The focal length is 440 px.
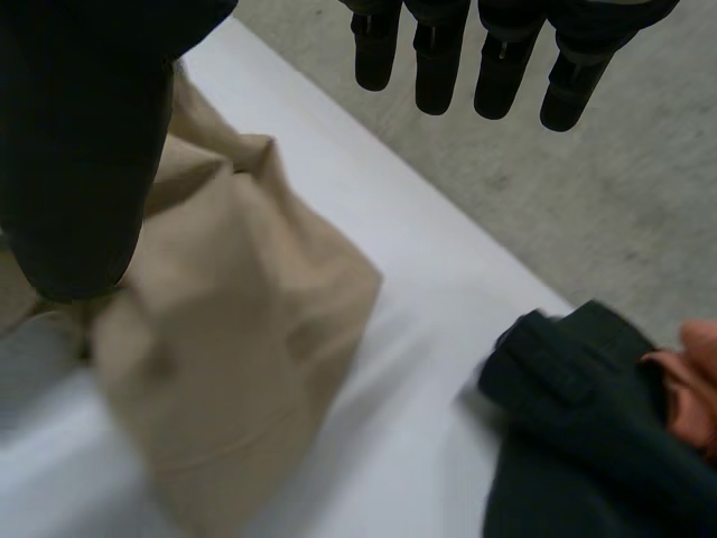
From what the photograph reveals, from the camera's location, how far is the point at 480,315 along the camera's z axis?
44.4 cm

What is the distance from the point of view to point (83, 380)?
0.617ft

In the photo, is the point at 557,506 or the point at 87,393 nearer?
the point at 87,393

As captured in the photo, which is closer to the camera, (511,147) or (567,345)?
(567,345)

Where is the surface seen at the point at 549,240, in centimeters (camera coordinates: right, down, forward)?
(28.4, -3.6, 64.1)

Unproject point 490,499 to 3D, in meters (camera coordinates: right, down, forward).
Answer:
(0.081, 0.140, 0.262)

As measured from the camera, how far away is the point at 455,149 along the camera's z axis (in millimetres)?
681

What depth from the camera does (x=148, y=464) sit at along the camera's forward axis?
0.177 meters

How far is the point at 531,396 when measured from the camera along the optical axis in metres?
0.253

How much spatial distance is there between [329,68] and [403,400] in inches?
25.19

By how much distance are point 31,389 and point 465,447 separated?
241mm

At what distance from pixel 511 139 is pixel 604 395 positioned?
1.594ft

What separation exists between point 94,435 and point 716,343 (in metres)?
0.335

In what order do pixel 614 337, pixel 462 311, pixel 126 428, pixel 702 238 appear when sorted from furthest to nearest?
1. pixel 702 238
2. pixel 462 311
3. pixel 614 337
4. pixel 126 428

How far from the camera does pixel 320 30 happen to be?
750mm

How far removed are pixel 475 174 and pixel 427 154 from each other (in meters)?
0.085

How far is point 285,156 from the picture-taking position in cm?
46.9

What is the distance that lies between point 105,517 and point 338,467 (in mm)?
107

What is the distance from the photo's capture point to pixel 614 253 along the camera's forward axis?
1.975 ft

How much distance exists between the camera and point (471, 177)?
0.678 metres

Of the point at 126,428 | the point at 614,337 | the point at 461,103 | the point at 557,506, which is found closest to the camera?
the point at 126,428

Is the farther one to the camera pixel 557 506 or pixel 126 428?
pixel 557 506

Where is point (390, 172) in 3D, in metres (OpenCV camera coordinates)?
(0.052, -0.135, 0.640)
